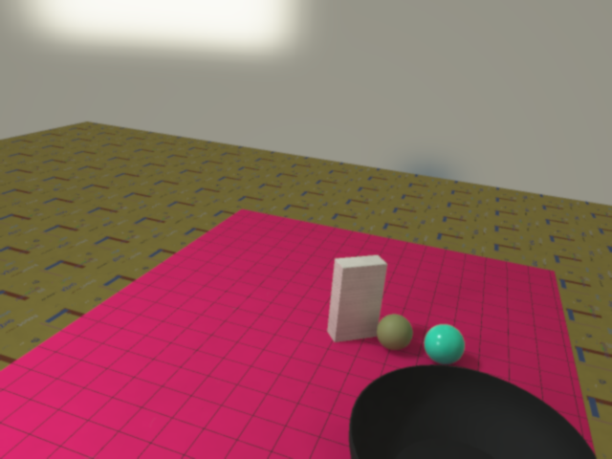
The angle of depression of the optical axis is 22°.
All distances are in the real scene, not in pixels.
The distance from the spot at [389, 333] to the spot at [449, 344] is 85 millimeters.
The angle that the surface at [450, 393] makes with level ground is 60°.
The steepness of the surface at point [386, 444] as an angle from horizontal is 32°.
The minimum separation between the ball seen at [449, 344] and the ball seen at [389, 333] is 19 millimeters.
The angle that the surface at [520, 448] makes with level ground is 38°.
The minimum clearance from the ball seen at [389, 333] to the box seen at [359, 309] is 6 millimeters.
